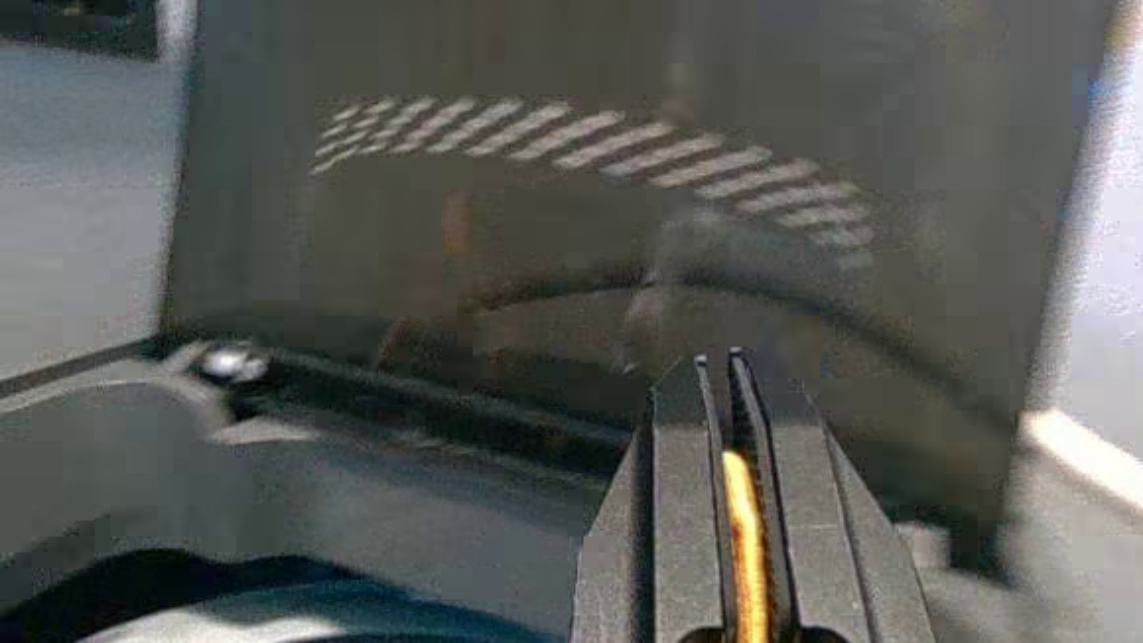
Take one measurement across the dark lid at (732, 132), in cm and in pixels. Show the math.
True size ≈ 40.9 cm
Opposite edges: (200, 7), (1064, 210)
Size in pixels = √((1064 − 200)² + (210 − 7)²) = 888 px
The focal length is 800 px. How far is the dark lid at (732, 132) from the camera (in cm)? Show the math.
Distance = focal length × true size ÷ size in pixels = 800 × 40.9 ÷ 888 = 36.8 cm
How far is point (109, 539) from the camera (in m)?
0.37
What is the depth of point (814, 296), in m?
0.34
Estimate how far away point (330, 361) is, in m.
0.41
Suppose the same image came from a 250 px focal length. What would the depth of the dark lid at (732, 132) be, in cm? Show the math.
Distance = focal length × true size ÷ size in pixels = 250 × 40.9 ÷ 888 = 11.5 cm
